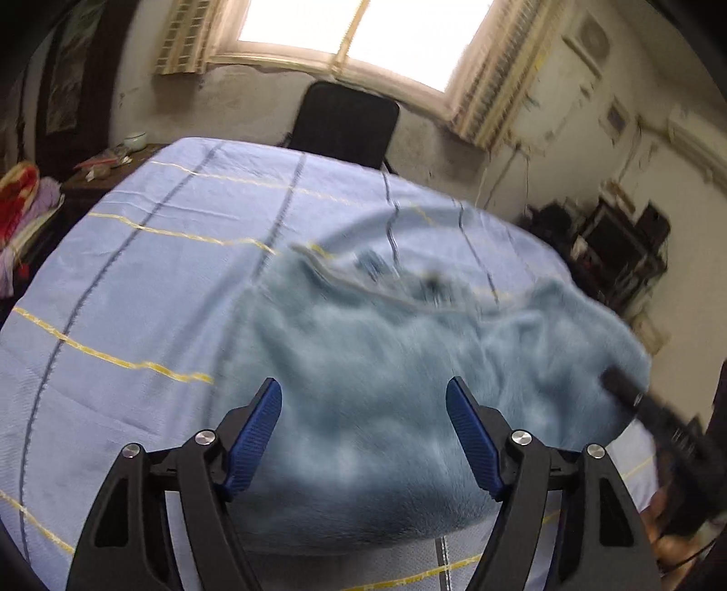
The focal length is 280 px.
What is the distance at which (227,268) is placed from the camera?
23.5cm

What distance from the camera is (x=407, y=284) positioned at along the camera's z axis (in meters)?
0.247

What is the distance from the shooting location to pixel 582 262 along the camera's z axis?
41.44 inches

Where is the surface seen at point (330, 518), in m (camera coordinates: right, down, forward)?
(-0.019, 0.113, 0.121)

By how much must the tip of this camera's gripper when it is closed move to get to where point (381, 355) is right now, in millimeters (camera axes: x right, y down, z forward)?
(11, -4, 56)

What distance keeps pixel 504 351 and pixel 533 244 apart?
540 mm

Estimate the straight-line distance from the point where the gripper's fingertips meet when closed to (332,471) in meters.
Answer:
0.058

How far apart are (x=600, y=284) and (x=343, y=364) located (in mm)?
1444

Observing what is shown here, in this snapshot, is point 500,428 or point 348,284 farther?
point 348,284

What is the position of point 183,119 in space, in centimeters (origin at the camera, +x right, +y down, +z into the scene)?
(-81.7, -85.7, 84.0)

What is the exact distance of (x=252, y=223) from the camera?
0.290 m

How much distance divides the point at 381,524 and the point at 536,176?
169.5 centimetres

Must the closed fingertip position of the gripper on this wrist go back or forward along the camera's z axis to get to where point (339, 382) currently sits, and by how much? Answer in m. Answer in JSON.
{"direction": "forward", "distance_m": 0.035}

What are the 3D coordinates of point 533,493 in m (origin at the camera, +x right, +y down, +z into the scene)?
(0.042, 0.046, 0.049)

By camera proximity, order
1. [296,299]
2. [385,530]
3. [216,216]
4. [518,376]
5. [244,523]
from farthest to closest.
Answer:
[216,216] → [518,376] → [296,299] → [385,530] → [244,523]

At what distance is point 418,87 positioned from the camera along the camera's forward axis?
93.6 centimetres

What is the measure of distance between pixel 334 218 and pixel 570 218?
4.742 ft

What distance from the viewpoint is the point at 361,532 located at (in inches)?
4.77

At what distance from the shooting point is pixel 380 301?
0.221m

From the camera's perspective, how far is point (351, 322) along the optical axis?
198 mm

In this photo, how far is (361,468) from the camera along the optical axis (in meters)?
0.141

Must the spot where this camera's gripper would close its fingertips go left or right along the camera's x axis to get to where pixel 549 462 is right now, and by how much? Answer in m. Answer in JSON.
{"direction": "right", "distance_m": 0.053}

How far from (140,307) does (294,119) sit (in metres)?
1.138

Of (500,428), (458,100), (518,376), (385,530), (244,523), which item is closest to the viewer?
(500,428)

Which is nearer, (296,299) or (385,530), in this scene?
(385,530)

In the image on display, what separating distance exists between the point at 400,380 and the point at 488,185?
4.698 ft

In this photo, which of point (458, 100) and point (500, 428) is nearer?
point (500, 428)
